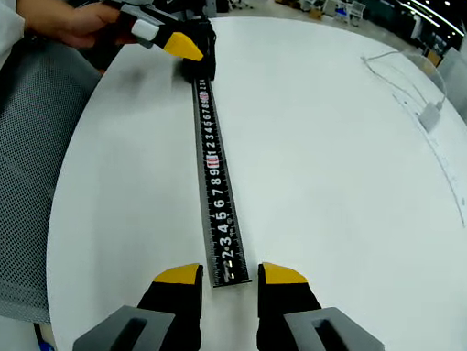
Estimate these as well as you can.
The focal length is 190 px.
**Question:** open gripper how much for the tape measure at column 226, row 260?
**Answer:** 0.026 meters.

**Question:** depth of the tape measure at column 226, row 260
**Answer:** 0.124 meters.

